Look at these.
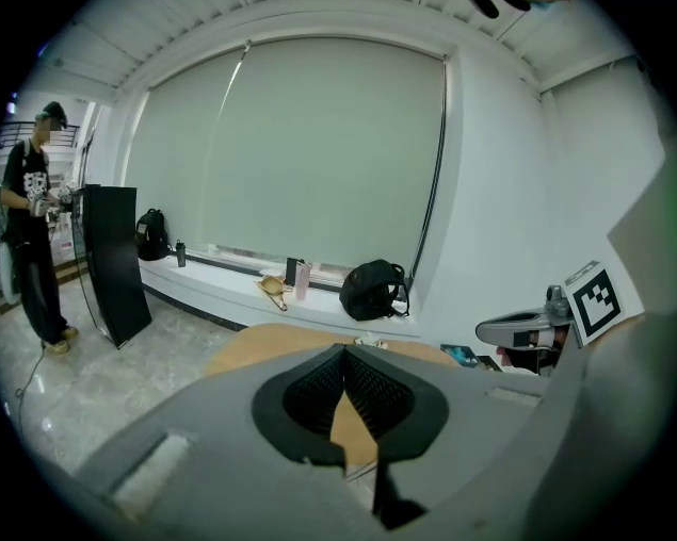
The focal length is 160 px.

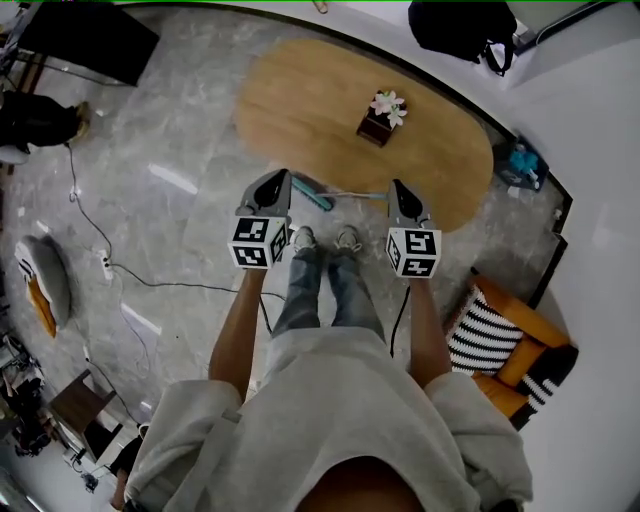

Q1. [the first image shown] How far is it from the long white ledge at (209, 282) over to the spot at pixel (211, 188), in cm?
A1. about 73.8 centimetres

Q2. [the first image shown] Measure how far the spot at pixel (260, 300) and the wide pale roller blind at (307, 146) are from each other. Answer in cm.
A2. about 107.1 centimetres

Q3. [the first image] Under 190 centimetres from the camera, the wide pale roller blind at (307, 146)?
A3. yes

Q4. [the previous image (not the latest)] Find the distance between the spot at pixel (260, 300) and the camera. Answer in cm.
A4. about 99.9 centimetres

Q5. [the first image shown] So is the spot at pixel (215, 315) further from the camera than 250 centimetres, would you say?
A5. no

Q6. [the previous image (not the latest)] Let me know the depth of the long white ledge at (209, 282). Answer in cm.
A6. about 100.7 centimetres

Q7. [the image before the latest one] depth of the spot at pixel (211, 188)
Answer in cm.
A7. about 98.6 centimetres

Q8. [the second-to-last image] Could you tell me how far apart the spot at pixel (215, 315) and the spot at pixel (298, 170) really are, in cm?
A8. about 127.0 centimetres

